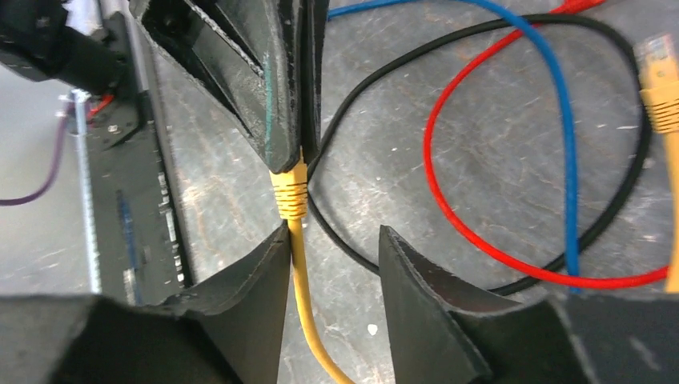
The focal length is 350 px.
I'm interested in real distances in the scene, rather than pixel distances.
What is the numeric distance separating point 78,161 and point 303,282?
1.459 ft

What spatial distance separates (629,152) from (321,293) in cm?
22.7

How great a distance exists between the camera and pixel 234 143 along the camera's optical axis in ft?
1.126

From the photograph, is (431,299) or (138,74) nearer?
(431,299)

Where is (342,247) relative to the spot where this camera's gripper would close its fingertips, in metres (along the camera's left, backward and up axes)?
(-0.004, -0.111, -0.024)

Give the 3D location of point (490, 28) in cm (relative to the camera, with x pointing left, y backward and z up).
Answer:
(-11.3, -25.5, 12.3)

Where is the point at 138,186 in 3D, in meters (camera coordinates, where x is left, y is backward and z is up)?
(0.224, -0.385, 0.007)

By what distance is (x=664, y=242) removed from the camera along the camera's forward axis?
0.637 ft

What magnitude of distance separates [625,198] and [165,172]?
0.399 meters

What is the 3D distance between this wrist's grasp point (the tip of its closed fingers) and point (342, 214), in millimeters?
130

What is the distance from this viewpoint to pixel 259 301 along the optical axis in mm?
88

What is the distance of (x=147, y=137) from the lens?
1.297 feet

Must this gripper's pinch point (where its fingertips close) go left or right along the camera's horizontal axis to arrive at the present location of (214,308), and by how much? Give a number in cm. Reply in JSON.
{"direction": "left", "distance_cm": 2.2}

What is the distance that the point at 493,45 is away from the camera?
9.88 inches

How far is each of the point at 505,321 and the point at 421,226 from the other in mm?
213

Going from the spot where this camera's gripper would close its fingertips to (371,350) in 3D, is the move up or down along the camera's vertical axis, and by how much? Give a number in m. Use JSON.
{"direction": "down", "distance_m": 0.097}

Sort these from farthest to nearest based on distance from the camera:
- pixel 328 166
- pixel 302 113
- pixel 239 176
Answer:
pixel 239 176 > pixel 328 166 > pixel 302 113

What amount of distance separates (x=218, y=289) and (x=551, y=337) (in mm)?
68

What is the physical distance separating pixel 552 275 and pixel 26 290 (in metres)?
0.577

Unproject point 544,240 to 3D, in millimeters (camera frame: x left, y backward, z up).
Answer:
(-132, -218, -30)

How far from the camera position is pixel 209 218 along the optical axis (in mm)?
337

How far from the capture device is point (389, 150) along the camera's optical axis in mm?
274

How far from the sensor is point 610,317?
33 mm

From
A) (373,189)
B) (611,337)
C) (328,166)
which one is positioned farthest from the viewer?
(328,166)

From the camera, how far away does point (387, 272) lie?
0.120 meters

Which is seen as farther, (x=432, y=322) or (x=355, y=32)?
(x=355, y=32)

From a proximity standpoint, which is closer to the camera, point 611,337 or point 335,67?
point 611,337
